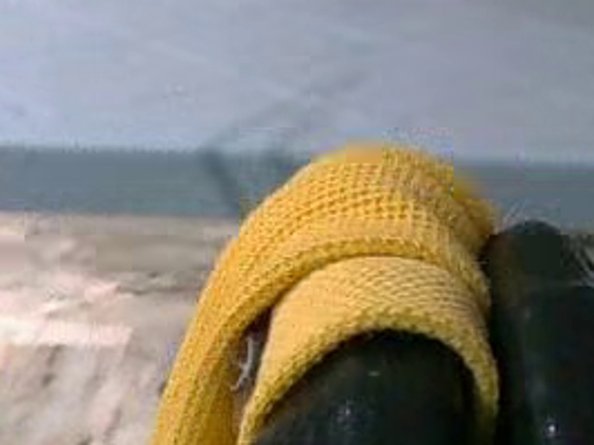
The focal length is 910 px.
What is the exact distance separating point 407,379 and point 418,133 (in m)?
0.384

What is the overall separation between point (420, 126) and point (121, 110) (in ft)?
0.489

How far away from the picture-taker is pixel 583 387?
0.202ft

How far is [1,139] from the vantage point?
438 millimetres

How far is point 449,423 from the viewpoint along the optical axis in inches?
2.34

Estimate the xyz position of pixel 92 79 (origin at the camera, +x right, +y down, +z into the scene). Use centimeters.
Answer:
(-10.9, -7.7, 50.1)

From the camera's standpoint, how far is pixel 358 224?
7.7 centimetres

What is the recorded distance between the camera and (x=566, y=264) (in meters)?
0.079

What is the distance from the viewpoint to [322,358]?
65 millimetres

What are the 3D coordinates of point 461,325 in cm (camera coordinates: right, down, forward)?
(1.2, 0.8, 6.6)

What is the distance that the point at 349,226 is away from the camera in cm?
7.7

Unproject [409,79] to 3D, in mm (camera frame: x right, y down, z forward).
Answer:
(64, -80, 508)

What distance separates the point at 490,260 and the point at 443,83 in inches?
16.98

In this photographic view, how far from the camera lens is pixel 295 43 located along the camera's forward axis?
56.4 cm

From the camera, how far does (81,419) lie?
1.298m
